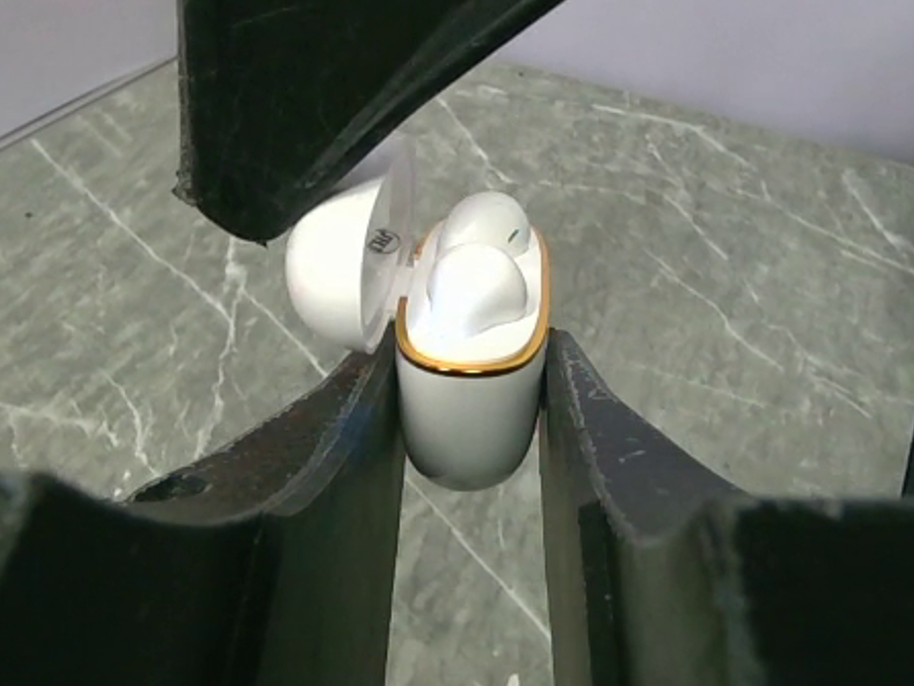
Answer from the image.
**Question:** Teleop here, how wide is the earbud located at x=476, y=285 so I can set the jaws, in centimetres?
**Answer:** about 1.4 cm

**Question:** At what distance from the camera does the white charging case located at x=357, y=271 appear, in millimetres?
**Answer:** about 115 mm

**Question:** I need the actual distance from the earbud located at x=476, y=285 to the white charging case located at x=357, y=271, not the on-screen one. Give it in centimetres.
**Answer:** about 1.7 cm

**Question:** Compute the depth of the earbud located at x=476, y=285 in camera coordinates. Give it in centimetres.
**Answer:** about 11.7 cm

